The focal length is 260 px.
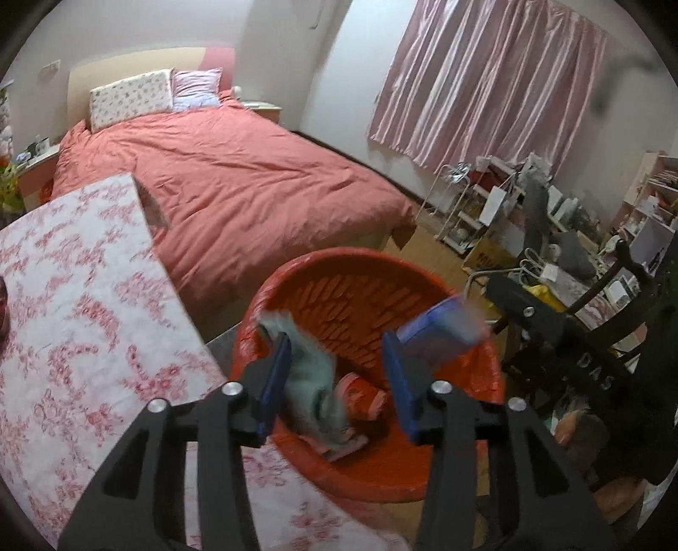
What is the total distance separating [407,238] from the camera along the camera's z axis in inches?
49.29

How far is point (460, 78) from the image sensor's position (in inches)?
57.98

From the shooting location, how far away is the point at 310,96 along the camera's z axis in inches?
97.84

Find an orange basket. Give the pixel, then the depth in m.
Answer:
(339, 259), 0.295 m

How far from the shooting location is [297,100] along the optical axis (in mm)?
2434

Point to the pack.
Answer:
[441,331]

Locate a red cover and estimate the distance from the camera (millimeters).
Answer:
(233, 182), 812 millimeters

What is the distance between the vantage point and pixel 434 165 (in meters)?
1.986

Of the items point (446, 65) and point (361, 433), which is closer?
point (361, 433)

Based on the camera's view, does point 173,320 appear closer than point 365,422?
Yes

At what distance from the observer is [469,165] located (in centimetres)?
159.1

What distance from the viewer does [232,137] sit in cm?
114.4

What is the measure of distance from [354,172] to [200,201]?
69.5cm

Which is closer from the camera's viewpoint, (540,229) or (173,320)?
(173,320)

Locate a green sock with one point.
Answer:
[314,382]

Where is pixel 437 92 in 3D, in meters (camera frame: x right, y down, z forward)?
(0.832, -1.551, 1.674)

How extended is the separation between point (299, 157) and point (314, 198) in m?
0.395

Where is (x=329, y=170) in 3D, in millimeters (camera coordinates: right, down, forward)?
(-40, -464, 1071)

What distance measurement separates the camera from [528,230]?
1055mm

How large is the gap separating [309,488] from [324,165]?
1178mm

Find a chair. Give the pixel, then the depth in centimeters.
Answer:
(536, 206), 87.8 centimeters

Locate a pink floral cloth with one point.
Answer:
(85, 318)

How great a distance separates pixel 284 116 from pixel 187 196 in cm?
237.0
